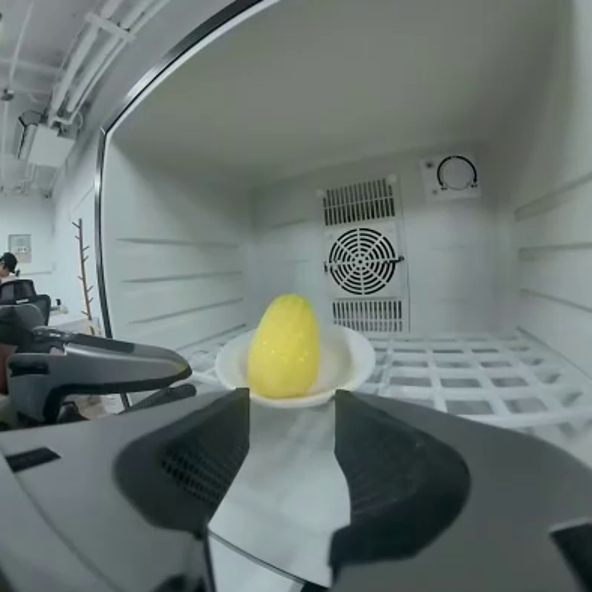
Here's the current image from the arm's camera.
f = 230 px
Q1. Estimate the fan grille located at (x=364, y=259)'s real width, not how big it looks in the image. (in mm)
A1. 81 millimeters

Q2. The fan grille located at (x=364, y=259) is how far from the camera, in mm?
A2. 267 millimeters

